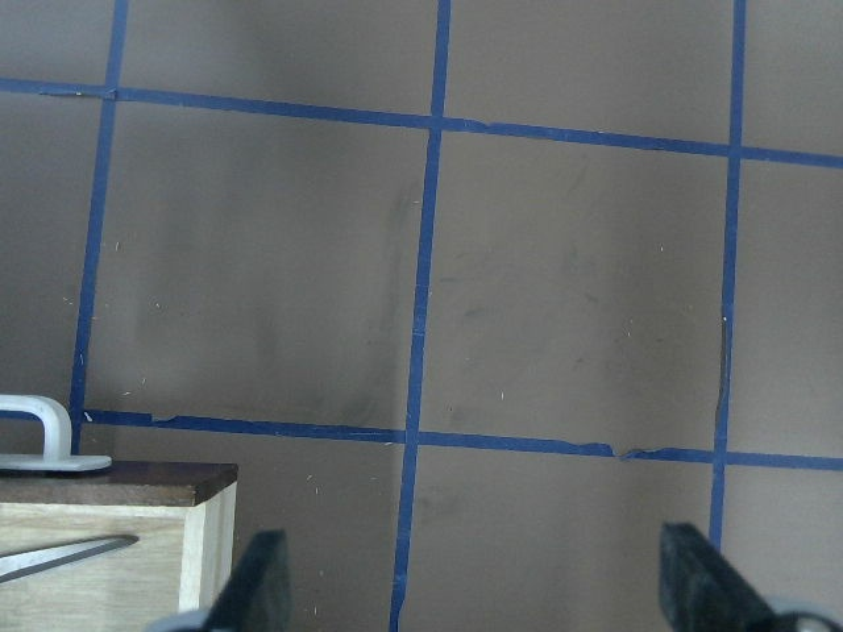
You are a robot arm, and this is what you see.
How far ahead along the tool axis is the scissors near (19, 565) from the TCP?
About 5.9 in.

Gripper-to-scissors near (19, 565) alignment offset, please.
Adjust 9.0 in to the left and 3.5 in down.

